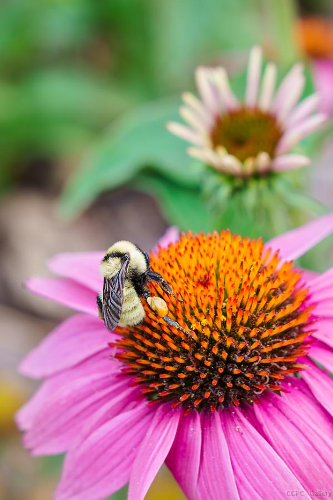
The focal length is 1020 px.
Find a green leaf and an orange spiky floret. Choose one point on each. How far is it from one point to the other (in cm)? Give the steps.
Green leaf: at (131, 156), depth ≈ 26.5 cm
Orange spiky floret: at (219, 324), depth ≈ 17.9 cm
Offset across the image ≈ 4.1 cm
Depth offset = 26.5 − 17.9 = 8.6 cm
Total distance = √(offset across the image² + depth offset²) = √(4.1² + 8.6²) = 9.5 cm
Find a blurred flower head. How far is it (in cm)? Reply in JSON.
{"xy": [248, 120], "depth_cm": 23.2}
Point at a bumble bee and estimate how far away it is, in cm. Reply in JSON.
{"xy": [129, 287], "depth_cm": 18.6}
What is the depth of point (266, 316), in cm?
18.1
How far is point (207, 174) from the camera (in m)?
0.227
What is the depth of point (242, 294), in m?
0.181
